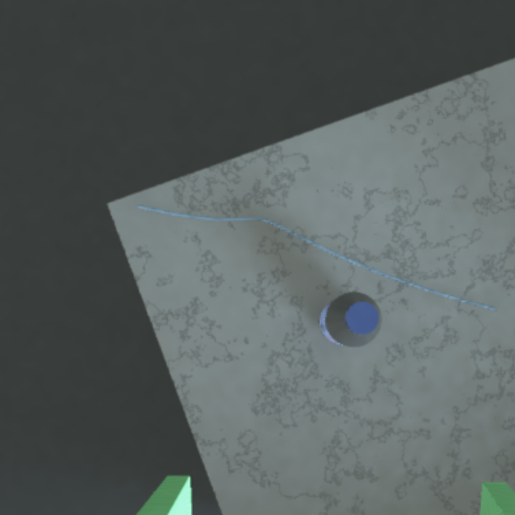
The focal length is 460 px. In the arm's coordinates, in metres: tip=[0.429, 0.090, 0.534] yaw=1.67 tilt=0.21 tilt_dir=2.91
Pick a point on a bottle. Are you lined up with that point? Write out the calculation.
Bottle: pixel (355, 320)
Spot straight below the gripper: (302, 373)
Offset right in the picture ≈ 0.044 m
Offset up in the picture ≈ 0.066 m
Picture right, in the arm's axes = (cos(yaw), sin(yaw)) = (cos(1.67), sin(1.67)) = (-0.099, 0.995)
Picture up, in the arm's axes = (-sin(yaw), cos(yaw)) = (-0.995, -0.099)
Move = offset right × picture right + offset up × picture up = 0.044 × (-0.099, 0.995) + 0.066 × (-0.995, -0.099) = (-0.070, 0.037) m
Goal = tip + move = (0.429, 0.090) + (-0.070, 0.037) = (0.359, 0.127) m
Distance to move = √((-0.070)² + 0.037²) = 0.079 m
Lined up (within 0.02 m)? 0.079 ≥ 0.02, so no
